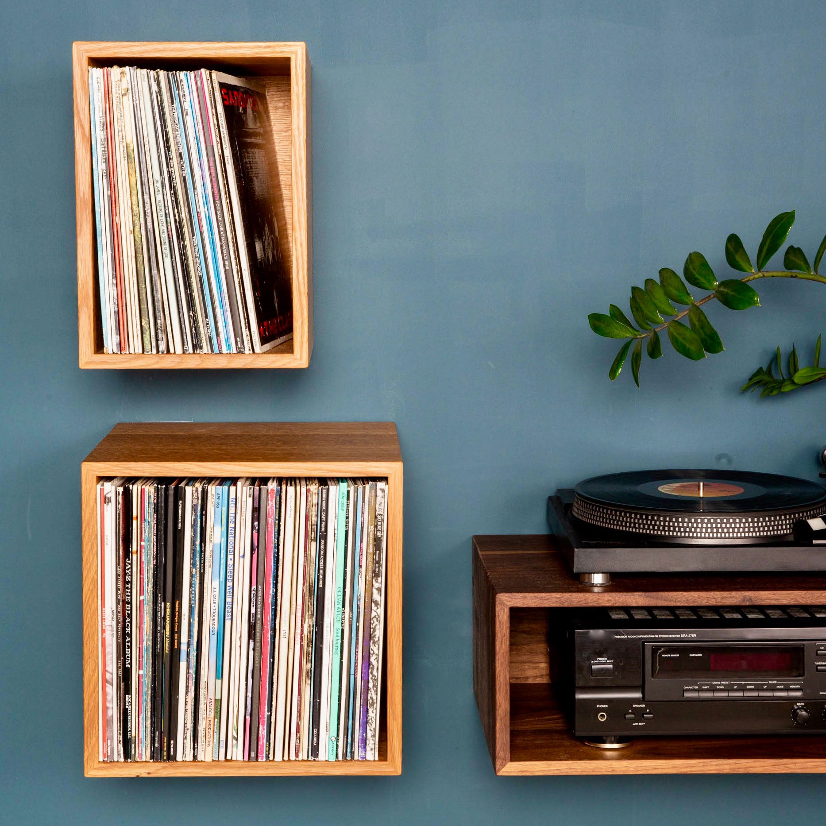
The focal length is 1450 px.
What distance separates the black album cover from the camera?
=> ~1.66 m.
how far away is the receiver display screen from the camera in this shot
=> ~1.61 m.
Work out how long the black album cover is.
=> ~0.31 m.
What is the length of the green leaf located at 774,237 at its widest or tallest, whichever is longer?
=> ~0.08 m.
